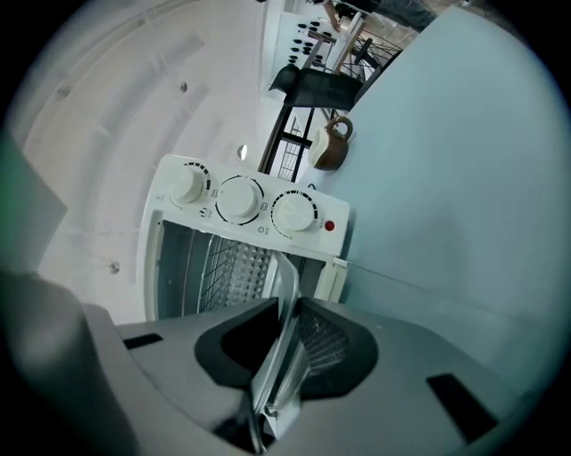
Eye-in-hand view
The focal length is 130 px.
Query: Say the depth of point (x=260, y=199).
1) 0.09 m
2) 0.14 m
Result: 2)
Query: How far does the camera sit from point (x=316, y=155)?
1) 0.54 m
2) 0.26 m
Result: 2)
Query: Which is closer to where the photo was taken from, point (x=244, y=112) or point (x=186, y=144)?
1) point (x=186, y=144)
2) point (x=244, y=112)
Result: 1)
Query: Camera-to-point (x=332, y=230) range?
1) 0.16 m
2) 0.25 m
Result: 1)
Query: Check whether the distance from the camera to point (x=321, y=270) is below 0.4 m.
1) Yes
2) No
Result: 1)
Query: What depth does the camera see point (x=169, y=235) at?
1) 0.30 m
2) 0.07 m
3) 0.15 m
Result: 3)
